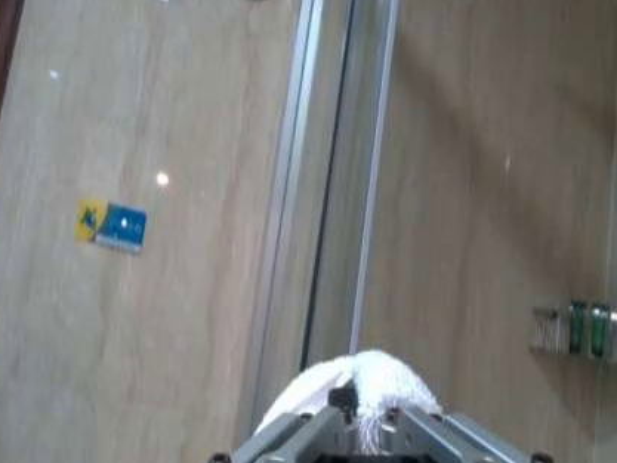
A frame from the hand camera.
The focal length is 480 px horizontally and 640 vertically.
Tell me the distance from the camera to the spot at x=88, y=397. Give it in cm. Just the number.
88.4

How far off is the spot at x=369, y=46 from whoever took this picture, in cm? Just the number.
61.1

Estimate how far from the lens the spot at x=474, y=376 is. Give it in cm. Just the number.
105.2

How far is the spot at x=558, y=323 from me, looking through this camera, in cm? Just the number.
109.1

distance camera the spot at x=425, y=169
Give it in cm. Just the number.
107.3

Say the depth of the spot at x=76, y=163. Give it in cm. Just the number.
92.0

